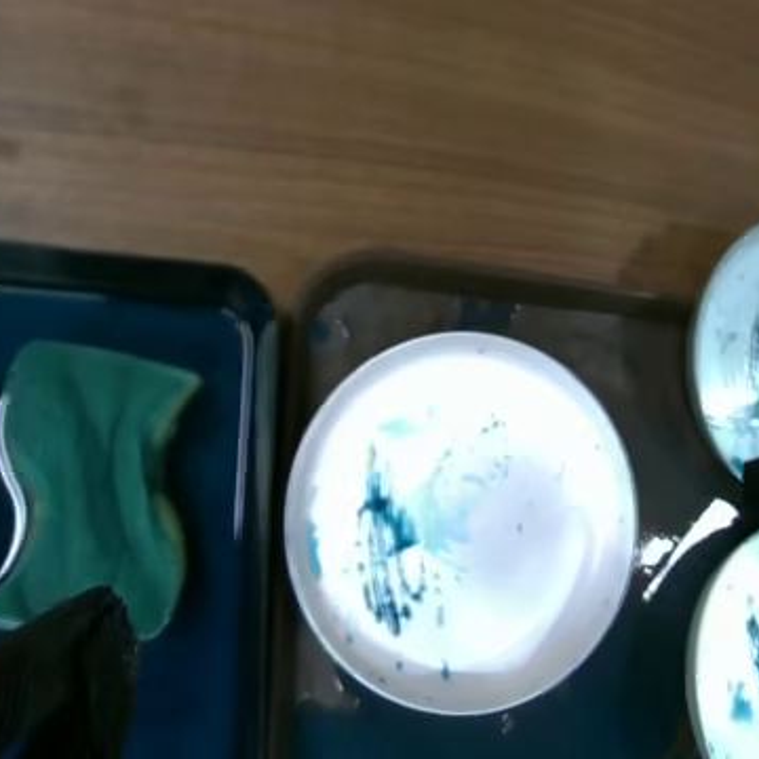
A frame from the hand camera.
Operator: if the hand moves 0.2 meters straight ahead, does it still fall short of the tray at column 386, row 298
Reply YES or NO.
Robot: YES
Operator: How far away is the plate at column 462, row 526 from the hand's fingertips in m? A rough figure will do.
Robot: 0.26 meters
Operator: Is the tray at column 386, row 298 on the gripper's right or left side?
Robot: left
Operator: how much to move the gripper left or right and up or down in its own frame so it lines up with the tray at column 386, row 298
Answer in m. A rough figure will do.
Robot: left by 0.05 meters and down by 0.05 meters
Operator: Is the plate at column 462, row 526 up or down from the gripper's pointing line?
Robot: down
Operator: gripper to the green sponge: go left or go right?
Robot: left
